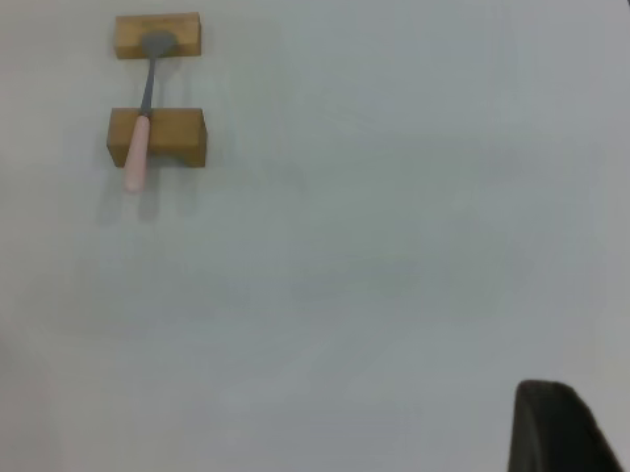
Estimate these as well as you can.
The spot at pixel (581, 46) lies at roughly 60.7 centimeters from the camera.
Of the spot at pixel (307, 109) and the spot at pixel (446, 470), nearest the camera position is the spot at pixel (446, 470).
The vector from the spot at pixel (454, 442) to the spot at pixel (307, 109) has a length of 25.1 centimeters.
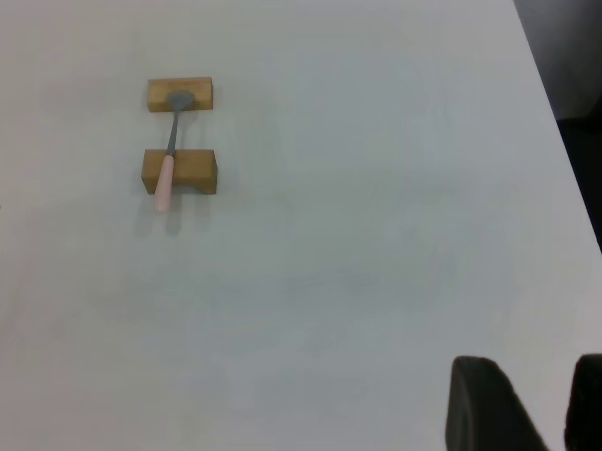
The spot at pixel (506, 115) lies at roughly 60.4 centimeters from the camera.
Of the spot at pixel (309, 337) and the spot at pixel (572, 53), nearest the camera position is the spot at pixel (309, 337).
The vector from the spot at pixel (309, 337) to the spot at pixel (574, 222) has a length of 25.8 centimeters.
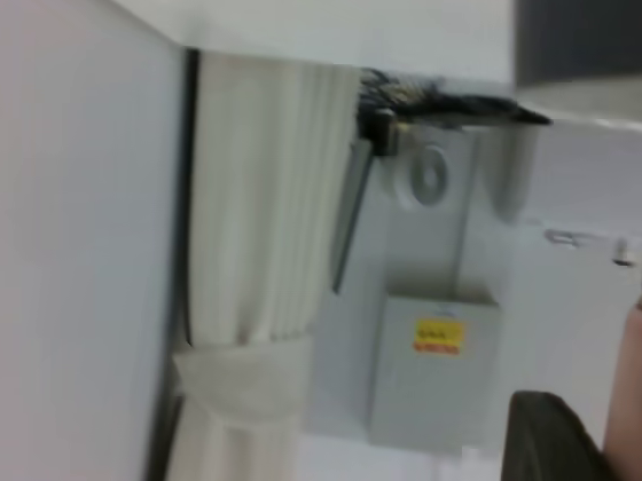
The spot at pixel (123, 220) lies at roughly 58.2 centimeters from the camera.
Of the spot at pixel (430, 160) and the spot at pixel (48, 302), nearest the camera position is the spot at pixel (48, 302).
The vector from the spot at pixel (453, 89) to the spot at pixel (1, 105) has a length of 114.2 centimeters.
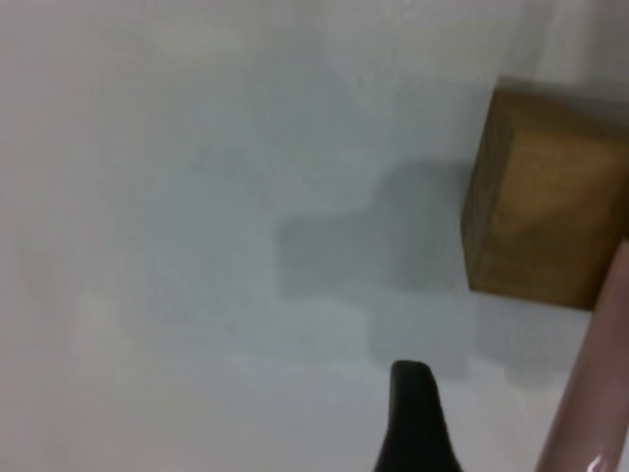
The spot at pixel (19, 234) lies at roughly 16.4 centimeters from the camera.
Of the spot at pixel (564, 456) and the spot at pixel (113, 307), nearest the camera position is the spot at pixel (564, 456).
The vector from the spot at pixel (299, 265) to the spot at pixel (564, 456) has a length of 7.4 centimeters.
